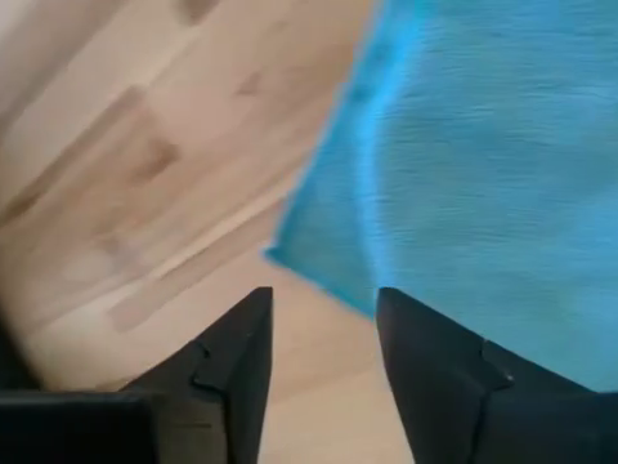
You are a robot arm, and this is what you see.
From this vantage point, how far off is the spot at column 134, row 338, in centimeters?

Around 23.9 centimeters.

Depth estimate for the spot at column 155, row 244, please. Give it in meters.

The camera is 0.220 meters from the spot at column 155, row 244.

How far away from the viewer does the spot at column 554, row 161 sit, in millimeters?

Roughly 156 millimeters.

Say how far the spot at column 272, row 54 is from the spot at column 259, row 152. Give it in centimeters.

It's about 4.2 centimeters.

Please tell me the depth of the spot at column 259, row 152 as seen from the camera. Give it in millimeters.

It's 191 millimeters away.

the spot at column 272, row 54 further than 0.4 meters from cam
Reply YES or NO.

NO

